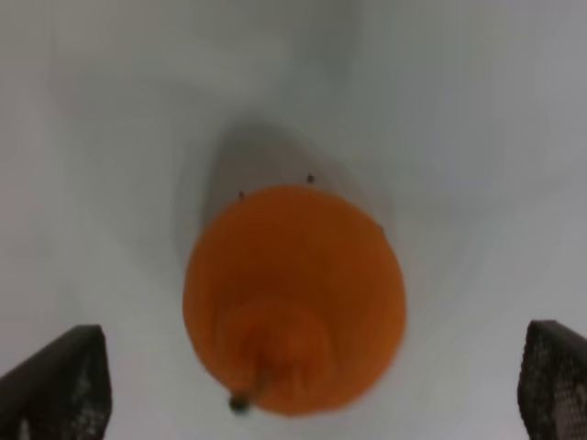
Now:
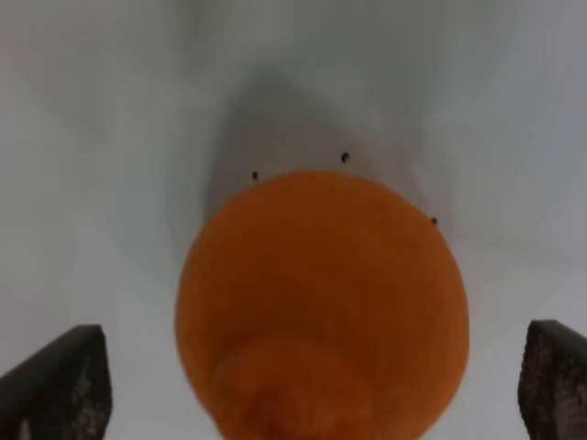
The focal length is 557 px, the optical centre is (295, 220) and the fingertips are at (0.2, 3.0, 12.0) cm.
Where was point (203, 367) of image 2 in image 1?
[206, 325]
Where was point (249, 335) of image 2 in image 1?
[242, 297]
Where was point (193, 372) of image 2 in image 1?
[197, 336]
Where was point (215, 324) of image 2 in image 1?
[215, 294]
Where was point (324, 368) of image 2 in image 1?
[296, 318]
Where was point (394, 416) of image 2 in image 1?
[348, 357]
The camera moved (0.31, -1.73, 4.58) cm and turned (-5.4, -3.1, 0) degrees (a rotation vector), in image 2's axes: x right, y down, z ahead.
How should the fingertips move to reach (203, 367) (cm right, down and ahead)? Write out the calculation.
Match in image 1: (206, 325)
Lens distortion: small
Without the rotation = (206, 325) rotated by (5.4, 3.1, 0) degrees = (238, 271)
Disparity in y = 271 - 367 = -96 px
Pixels from centre = 271 - 220 = 51 px
Depth = (focal length × move down - pixels from centre × move ahead) / disparity = (557 × (-1.73) - 51 × 4.58) / (-96) = (-963.61 - 233.58) / (-96) = -1197.19 / (-96) = 12.5 cm
Right of the camera = (x - centre x) × depth / focal length = (203 - 295) × 12.5 / 557 = -2.1 cm
Down from the camera = (y - centre y) × depth / focal length = (367 - 220) × 12.5 / 557 = 3.3 cm
Offset = (right, down, depth) - fingertips = (-2.1, 3.3, 12.5) - (0.2, 3.0, 12.0) = (-2.3, 0.3, 0.5) cm
Between the fingers? maybe
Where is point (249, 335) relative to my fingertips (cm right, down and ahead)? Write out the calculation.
Match in image 1: (242, 297)
Lens distortion: small
Without the rotation = (242, 297) rotated by (5.4, 3.1, 0) degrees = (273, 244)
Disparity in y = 244 - 335 = -91 px
Pixels from centre = 244 - 220 = 24 px
Depth = (focal length × move down - pixels from centre × move ahead) / disparity = (557 × (-1.73) - 24 × 4.58) / (-91) = (-963.61 - 109.92) / (-91) = -1073.53 / (-91) = 11.8 cm
Right of the camera = (x - centre x) × depth / focal length = (249 - 295) × 11.8 / 557 = -1.0 cm
Down from the camera = (y - centre y) × depth / focal length = (335 - 220) × 11.8 / 557 = 2.4 cm
Offset = (right, down, depth) - fingertips = (-1.0, 2.4, 11.8) - (0.2, 3.0, 12.0) = (-1.2, -0.6, -0.2) cm
Between the fingers? yes
